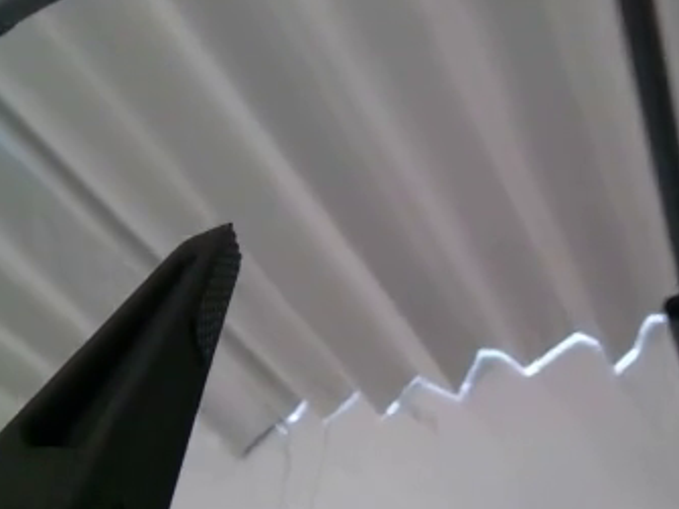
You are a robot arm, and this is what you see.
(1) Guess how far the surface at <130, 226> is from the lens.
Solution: Around 1253 mm.
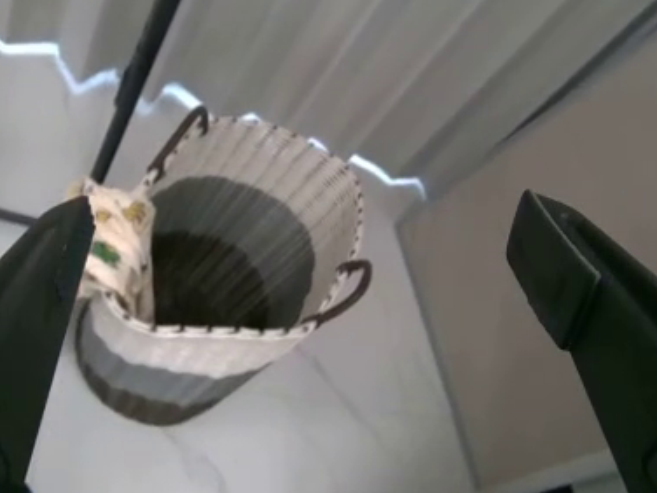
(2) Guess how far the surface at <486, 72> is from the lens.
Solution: Around 1531 mm.
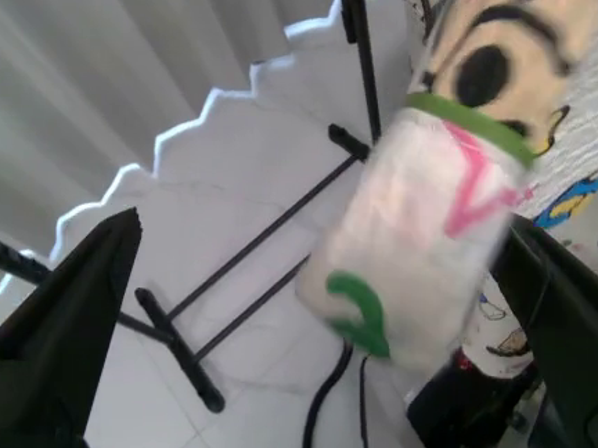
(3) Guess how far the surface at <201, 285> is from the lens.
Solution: Around 1174 mm.
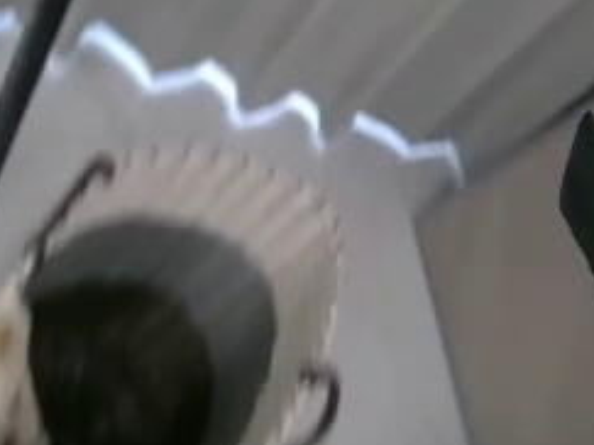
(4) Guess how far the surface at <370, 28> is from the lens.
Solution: Around 1443 mm.
